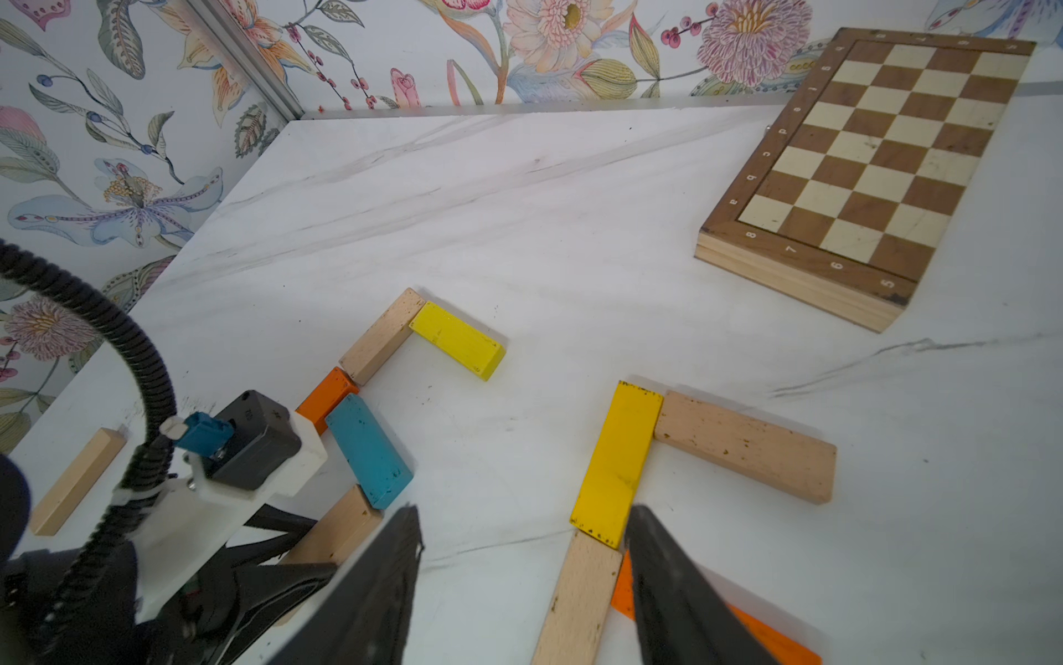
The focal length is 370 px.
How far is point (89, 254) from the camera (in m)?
0.508
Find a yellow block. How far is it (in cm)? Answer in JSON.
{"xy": [618, 460], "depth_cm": 23.0}
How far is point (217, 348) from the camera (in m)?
0.412
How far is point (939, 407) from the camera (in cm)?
20.9
